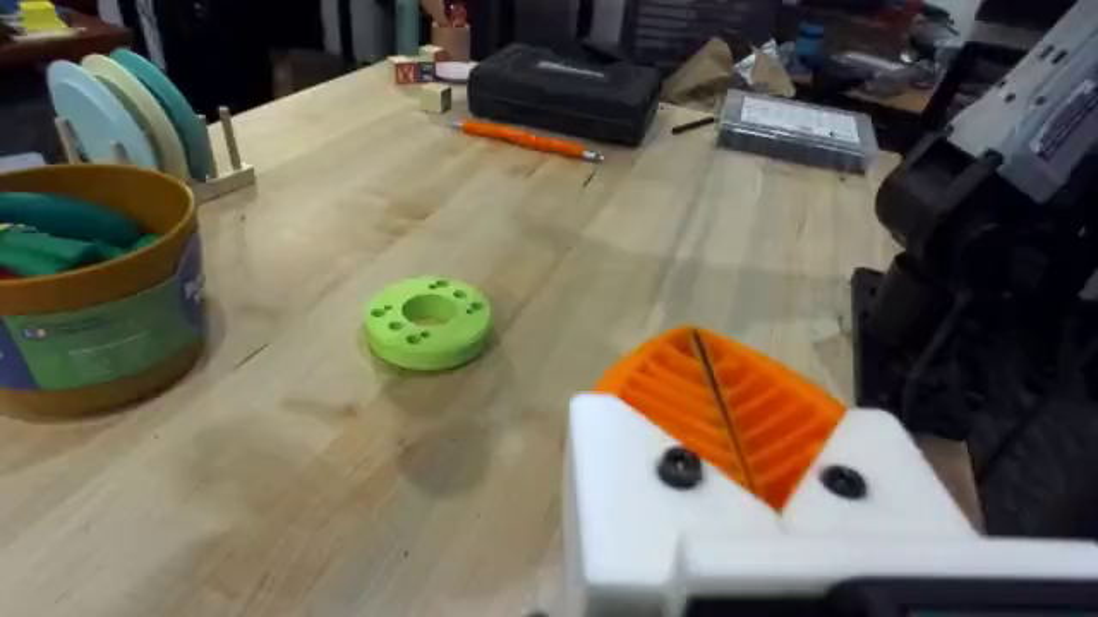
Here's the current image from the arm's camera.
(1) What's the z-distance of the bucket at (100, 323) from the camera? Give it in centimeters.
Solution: 31.9
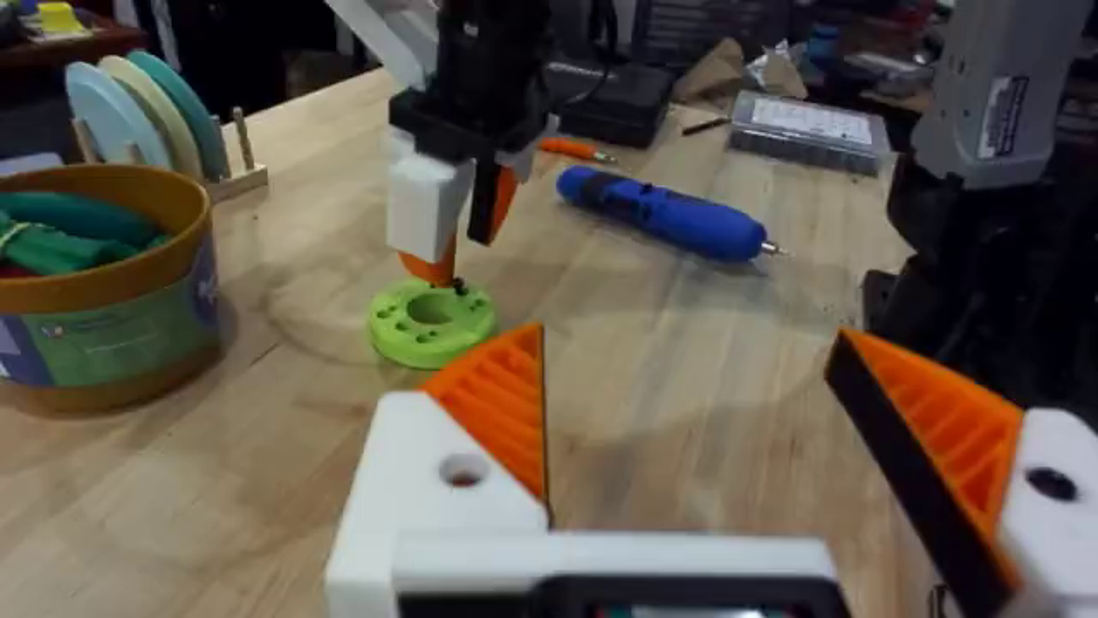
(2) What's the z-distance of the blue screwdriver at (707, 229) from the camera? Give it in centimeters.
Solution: 55.0
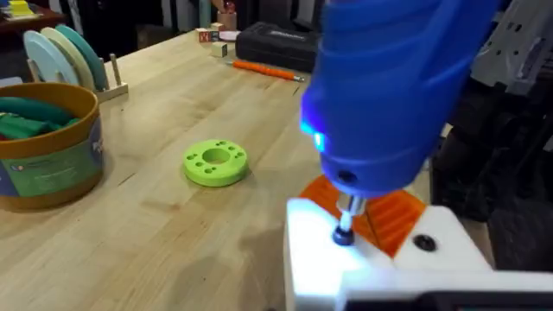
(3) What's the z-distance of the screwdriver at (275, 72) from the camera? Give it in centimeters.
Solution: 73.4
